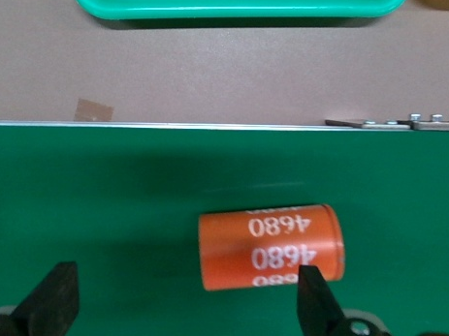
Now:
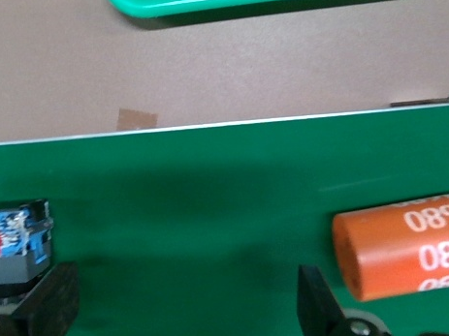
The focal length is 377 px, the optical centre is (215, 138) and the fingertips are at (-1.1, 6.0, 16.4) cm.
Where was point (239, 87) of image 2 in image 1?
[190, 91]
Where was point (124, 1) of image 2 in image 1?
[89, 2]
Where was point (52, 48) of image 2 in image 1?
[21, 36]
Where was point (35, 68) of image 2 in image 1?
[3, 52]
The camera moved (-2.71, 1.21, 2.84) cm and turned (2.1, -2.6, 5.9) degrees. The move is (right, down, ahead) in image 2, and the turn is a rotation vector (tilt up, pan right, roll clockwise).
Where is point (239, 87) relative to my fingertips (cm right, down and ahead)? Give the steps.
In image 1: (190, 91)
Lens distortion: small
Without the rotation = (190, 91) rotated by (-2.1, 2.6, -5.9) degrees = (203, 107)
Parallax in x = 203 - 239 = -36 px
Pixels from centre = 203 - 215 = -12 px
Depth = (focal length × move right - pixels from centre × move ahead) / parallax = (377 × (-2.71) - (-12) × 2.84) / (-36) = (-1021.67 - (-34.08)) / (-36) = -987.59 / (-36) = 27.4 cm
Right of the camera = (x - centre x) × depth / focal length = (239 - 215) × 27.4 / 377 = 1.7 cm
Down from the camera = (y - centre y) × depth / focal length = (87 - 138) × 27.4 / 377 = -3.7 cm
Offset = (right, down, depth) - fingertips = (1.7, -3.7, 27.4) - (-1.1, 6.0, 16.4) = (2.8, -9.7, 11.0) cm
Would the fingertips close on that exact spot? no
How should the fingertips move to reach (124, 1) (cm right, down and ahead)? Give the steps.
In image 1: (89, 2)
Lens distortion: small
Without the rotation = (89, 2) rotated by (-2.1, 2.6, -5.9) degrees = (97, 32)
Parallax in y = 32 - 1 = 31 px
Pixels from centre = 32 - 138 = -106 px
Depth = (focal length × move down - pixels from centre × move ahead) / parallax = (377 × 1.21 - (-106) × 2.84) / 31 = (456.17 - (-301.04)) / 31 = 757.21 / 31 = 24.4 cm
Right of the camera = (x - centre x) × depth / focal length = (124 - 215) × 24.4 / 377 = -5.9 cm
Down from the camera = (y - centre y) × depth / focal length = (1 - 138) × 24.4 / 377 = -8.9 cm
Offset = (right, down, depth) - fingertips = (-5.9, -8.9, 24.4) - (-1.1, 6.0, 16.4) = (-4.8, -14.9, 8.0) cm
Would the fingertips close on that exact spot? no
